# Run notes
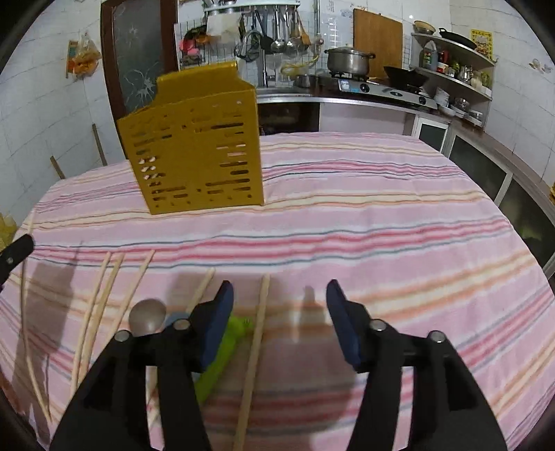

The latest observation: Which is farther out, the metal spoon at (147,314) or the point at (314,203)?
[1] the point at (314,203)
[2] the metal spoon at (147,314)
[1] the point at (314,203)
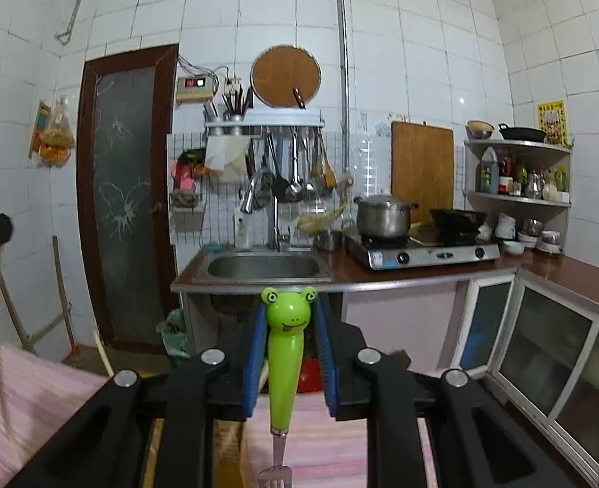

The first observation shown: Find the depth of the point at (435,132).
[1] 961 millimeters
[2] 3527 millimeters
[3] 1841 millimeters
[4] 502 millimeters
[1] 961 millimeters
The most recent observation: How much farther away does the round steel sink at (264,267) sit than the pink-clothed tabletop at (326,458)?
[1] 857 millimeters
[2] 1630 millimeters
[1] 857 millimeters
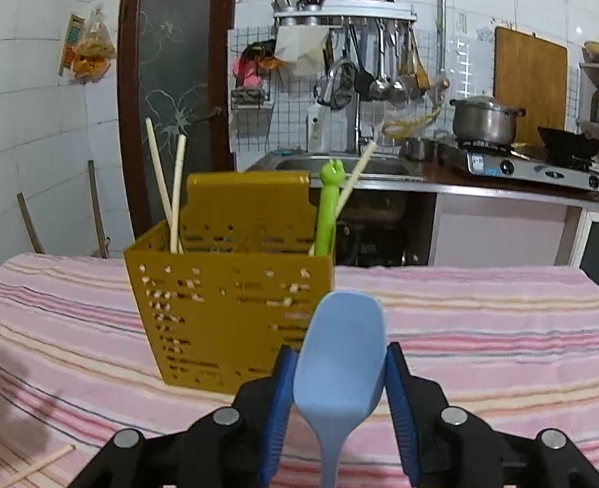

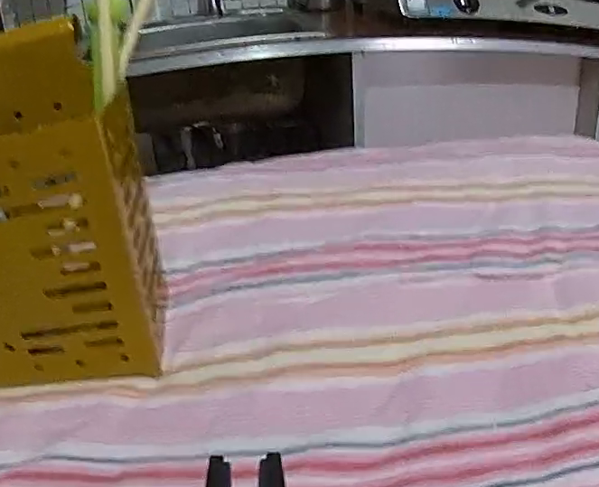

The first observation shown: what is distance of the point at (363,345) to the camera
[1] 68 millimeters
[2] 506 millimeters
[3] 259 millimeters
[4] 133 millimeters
[1] 68 millimeters
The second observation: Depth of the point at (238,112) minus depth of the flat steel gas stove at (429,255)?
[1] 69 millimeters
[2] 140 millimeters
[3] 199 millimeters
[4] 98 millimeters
[3] 199 millimeters
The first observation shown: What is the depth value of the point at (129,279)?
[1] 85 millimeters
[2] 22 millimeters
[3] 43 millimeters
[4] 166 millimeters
[4] 166 millimeters
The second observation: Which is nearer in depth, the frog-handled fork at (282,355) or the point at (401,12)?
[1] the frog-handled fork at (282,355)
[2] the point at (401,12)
[1] the frog-handled fork at (282,355)
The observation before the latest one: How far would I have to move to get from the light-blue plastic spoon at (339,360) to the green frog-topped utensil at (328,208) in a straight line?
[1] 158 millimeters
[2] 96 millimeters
[1] 158 millimeters
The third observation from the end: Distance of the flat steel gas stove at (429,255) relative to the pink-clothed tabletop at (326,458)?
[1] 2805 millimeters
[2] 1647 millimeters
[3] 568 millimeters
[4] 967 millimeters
[4] 967 millimeters
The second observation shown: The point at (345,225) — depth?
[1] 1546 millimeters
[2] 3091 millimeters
[1] 1546 millimeters
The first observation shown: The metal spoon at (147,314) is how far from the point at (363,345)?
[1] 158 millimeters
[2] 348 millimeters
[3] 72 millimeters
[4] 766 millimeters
[1] 158 millimeters
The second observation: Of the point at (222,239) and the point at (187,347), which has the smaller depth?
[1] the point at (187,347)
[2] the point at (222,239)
[1] the point at (187,347)
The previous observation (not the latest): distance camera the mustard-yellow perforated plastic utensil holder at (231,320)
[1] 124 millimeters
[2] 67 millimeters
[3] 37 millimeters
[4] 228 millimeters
[4] 228 millimeters
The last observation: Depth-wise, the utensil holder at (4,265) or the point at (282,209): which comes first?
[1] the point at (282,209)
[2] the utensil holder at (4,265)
[2] the utensil holder at (4,265)
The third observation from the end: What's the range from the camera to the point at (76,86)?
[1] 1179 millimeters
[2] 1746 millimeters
[1] 1179 millimeters
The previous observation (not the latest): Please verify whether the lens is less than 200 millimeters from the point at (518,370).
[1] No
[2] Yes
[1] No
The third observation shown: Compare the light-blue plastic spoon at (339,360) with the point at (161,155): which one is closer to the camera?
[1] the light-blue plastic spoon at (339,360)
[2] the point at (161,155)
[1] the light-blue plastic spoon at (339,360)
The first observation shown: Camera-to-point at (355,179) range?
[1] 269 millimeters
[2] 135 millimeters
[1] 269 millimeters
